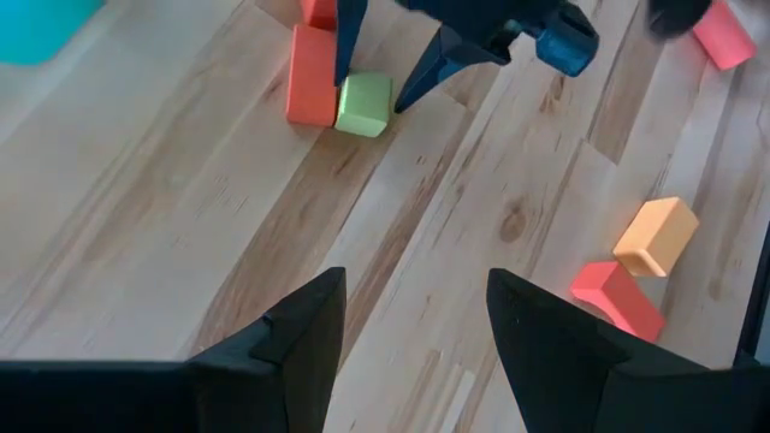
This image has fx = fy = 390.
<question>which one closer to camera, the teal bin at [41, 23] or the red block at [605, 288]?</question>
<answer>The teal bin.</answer>
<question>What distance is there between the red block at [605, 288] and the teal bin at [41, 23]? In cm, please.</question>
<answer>37 cm.</answer>
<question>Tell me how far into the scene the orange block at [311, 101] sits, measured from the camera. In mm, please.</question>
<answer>241 mm.</answer>
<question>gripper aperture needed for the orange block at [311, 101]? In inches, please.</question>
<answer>1 in.</answer>
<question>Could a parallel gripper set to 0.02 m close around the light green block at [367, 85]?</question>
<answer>Nope.</answer>
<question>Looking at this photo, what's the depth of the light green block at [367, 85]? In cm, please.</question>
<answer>24 cm.</answer>
